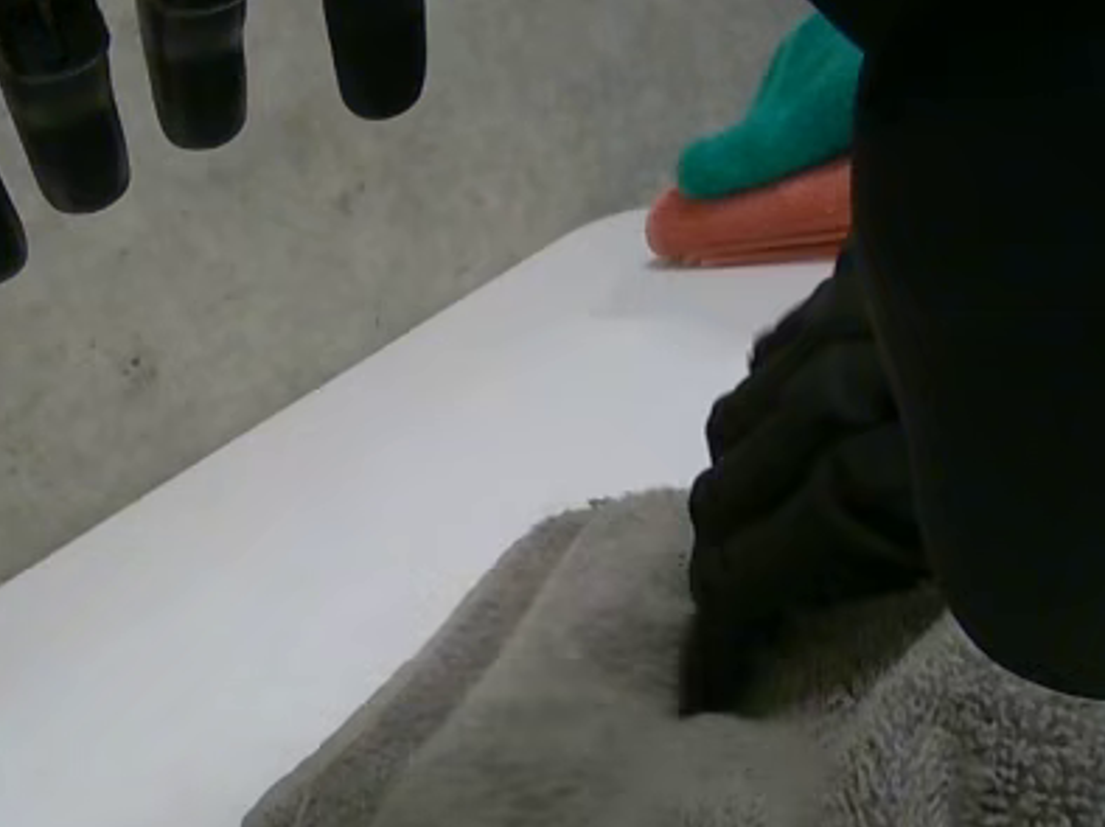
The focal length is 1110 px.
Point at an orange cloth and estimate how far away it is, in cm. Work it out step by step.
Position in the image: (797, 217)
Edges: (746, 190), (759, 262)
Size in pixels = sqrt((759 - 746)**2 + (262 - 190)**2) = 73 px
Actual size ~ 4.1 cm
Depth = focal length * actual size / size in pixels = 1110 * 4.1 / 73 = 62.3 cm
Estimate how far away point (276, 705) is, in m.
0.394
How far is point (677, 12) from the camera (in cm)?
99.6
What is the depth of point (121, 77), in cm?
67.6
